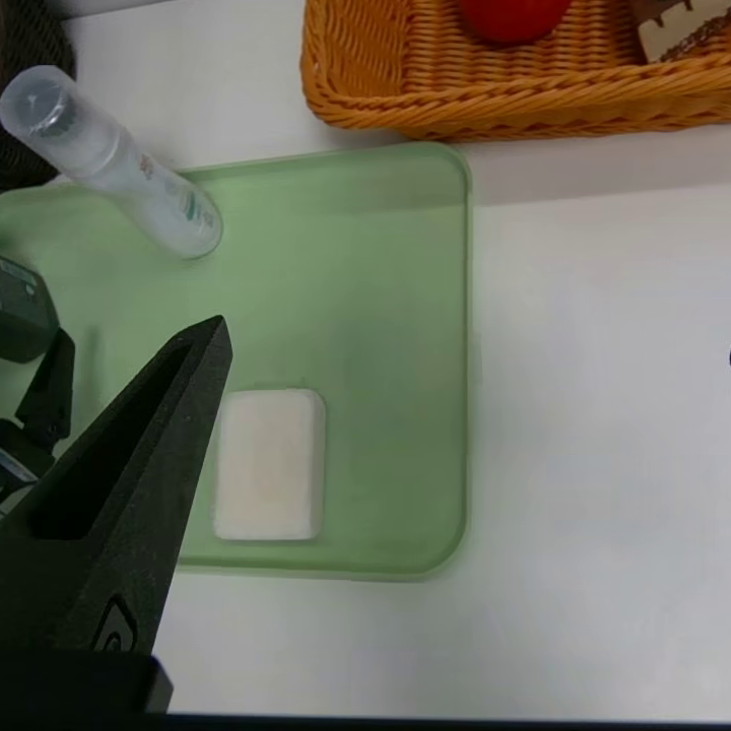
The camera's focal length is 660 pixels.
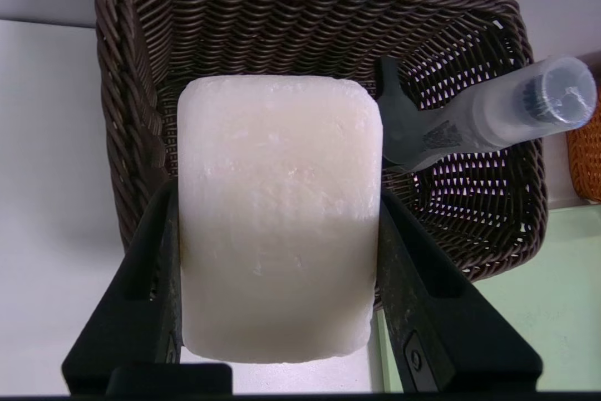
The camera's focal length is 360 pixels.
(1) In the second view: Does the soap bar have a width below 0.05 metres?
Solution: No
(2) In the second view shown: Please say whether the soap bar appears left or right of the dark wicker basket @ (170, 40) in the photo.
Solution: right
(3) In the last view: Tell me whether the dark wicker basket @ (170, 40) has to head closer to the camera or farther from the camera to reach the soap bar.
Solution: closer
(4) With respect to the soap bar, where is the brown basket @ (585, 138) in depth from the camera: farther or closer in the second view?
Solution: farther
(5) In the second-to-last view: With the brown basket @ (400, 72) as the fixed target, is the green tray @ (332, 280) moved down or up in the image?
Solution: up
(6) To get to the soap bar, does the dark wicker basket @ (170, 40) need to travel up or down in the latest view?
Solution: down
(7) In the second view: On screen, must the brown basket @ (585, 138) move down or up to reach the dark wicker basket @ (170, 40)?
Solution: up
